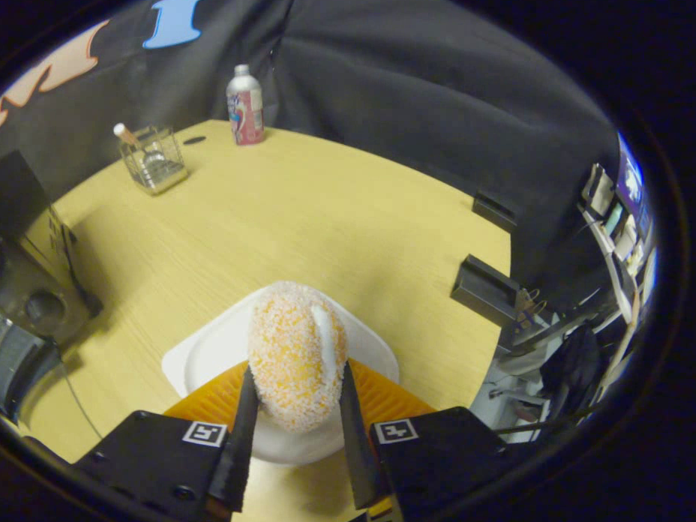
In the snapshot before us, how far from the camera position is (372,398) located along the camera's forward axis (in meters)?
0.09

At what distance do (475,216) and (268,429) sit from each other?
36.9cm

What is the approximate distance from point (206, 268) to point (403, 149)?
0.57 meters

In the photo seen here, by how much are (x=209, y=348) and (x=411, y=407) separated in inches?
5.35

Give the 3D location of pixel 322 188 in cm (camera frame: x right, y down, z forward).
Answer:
(-2.8, -10.3, 29.2)

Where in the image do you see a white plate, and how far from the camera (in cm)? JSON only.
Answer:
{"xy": [206, 356], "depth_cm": 13.6}

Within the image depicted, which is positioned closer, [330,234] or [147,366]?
[147,366]

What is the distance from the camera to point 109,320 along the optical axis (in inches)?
5.19

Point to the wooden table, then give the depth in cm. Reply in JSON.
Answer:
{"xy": [282, 214], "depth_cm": 25.0}

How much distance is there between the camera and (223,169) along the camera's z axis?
0.30m

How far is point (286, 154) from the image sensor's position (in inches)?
13.57

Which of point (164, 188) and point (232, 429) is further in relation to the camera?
point (164, 188)

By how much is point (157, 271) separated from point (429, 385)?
26.1 centimetres

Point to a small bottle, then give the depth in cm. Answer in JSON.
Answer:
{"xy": [245, 104], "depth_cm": 31.6}

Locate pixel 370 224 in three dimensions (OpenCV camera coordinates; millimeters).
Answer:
(25, -45, 263)

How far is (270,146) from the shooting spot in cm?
35.9

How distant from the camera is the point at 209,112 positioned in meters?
0.50

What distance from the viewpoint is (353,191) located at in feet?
0.98

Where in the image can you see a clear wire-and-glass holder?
(154, 159)

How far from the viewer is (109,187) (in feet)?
0.84

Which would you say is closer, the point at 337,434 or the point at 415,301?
the point at 337,434
